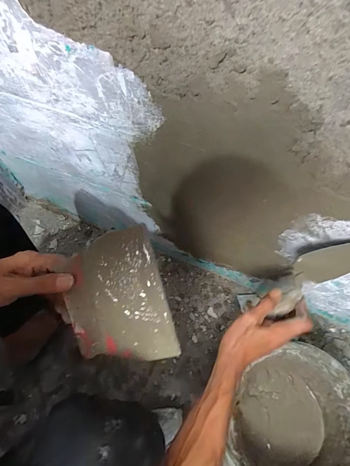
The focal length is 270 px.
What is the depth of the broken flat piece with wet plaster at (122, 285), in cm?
34.1
